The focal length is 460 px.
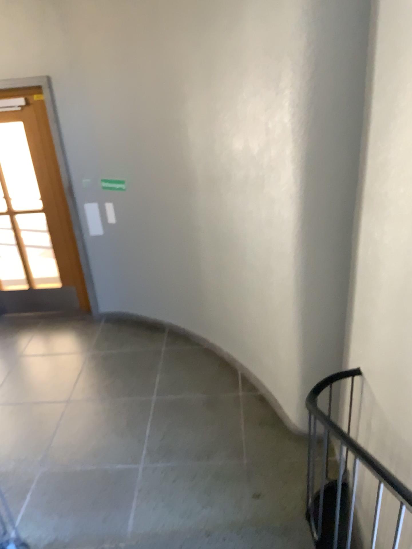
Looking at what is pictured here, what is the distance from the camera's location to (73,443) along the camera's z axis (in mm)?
3430

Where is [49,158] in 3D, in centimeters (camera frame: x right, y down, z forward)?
(-152, -108, 449)

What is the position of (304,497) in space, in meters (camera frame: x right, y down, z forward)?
(0.52, 1.21, 2.41)

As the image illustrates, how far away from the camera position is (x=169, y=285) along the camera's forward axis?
14.8 ft

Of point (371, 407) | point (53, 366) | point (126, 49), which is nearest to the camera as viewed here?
point (371, 407)

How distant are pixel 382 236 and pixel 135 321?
10.7ft

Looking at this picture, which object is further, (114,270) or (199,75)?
(114,270)

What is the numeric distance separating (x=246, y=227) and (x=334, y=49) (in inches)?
56.0

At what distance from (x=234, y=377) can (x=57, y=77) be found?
305cm

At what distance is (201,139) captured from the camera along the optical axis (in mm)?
3492

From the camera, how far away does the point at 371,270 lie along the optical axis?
2.30 meters

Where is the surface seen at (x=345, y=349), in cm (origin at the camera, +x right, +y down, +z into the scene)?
(90, 52, 294)

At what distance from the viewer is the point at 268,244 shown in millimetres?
3160

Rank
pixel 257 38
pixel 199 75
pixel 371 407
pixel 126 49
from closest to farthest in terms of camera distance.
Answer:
1. pixel 371 407
2. pixel 257 38
3. pixel 199 75
4. pixel 126 49

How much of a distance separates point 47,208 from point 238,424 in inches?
113

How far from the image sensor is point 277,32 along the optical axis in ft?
8.03

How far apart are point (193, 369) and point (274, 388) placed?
32.9 inches

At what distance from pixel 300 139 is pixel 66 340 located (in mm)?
3235

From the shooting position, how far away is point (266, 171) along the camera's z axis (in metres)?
2.93

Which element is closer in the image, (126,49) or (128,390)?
(126,49)

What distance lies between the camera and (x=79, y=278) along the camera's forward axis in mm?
4945

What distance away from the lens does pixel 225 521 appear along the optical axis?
9.10ft

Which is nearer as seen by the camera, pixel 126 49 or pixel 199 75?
pixel 199 75
